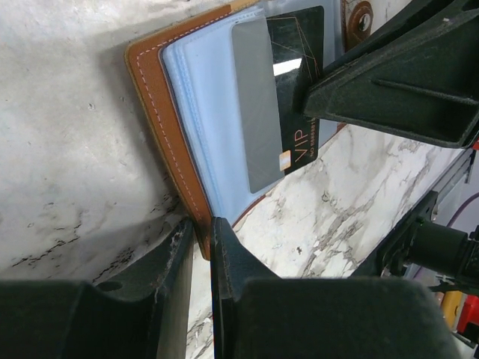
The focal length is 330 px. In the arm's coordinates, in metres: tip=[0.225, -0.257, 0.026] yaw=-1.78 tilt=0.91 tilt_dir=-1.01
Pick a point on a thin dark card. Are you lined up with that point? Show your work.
Thin dark card: pixel (295, 28)
Going straight down, the gripper lands at: (204, 224)
Offset right in the image ≈ 0.055 m
Offset up in the image ≈ 0.088 m
Image right, in the arm's axes = (cos(yaw), sin(yaw)) = (cos(-1.78), sin(-1.78)) = (-0.208, -0.978)
Image up, in the arm's axes = (-sin(yaw), cos(yaw)) = (0.978, -0.208)
Move = offset right × image right + offset up × image up = 0.055 × (-0.208, -0.978) + 0.088 × (0.978, -0.208) = (0.075, -0.072) m
Target = tip + move = (0.225, -0.257) + (0.075, -0.072) = (0.300, -0.329) m
Distance to move = √(0.075² + (-0.072)²) = 0.104 m
Lined up (within 0.02 m)? 0.104 ≥ 0.02, so no
